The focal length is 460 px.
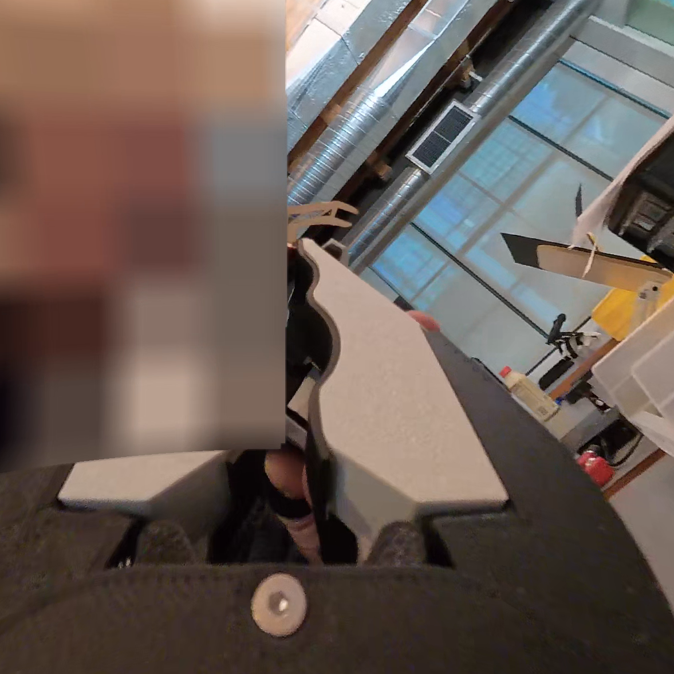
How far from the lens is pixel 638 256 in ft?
14.844

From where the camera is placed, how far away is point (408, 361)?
0.090 metres

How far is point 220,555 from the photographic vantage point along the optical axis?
0.295 m

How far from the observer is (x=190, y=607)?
5.1 cm

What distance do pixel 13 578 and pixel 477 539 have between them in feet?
0.188

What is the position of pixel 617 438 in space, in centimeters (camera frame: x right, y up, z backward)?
(34.3, -11.9, -64.5)

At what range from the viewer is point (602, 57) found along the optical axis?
4582 mm

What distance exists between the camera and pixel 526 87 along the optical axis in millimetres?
4723

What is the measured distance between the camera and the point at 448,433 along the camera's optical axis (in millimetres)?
78

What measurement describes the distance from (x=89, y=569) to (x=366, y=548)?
0.138 ft

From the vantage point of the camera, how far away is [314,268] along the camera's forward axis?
0.378 feet

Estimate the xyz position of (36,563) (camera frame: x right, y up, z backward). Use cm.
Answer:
(-3.7, -2.7, -5.6)

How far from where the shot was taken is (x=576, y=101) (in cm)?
477.7

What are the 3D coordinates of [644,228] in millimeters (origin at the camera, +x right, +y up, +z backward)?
(443, 168, -721)
